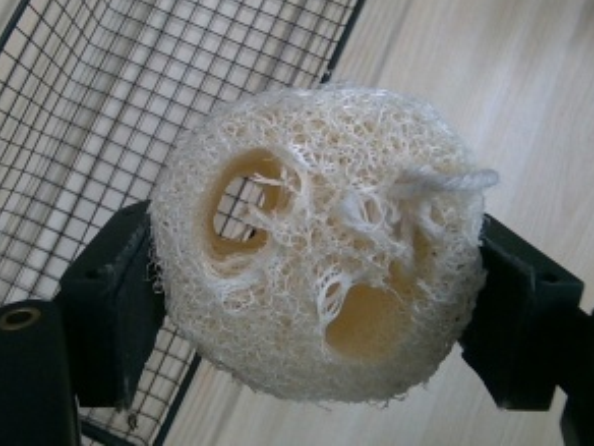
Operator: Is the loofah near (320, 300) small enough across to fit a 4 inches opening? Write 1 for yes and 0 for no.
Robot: 1
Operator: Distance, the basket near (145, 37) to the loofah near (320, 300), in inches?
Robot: 10.1 inches
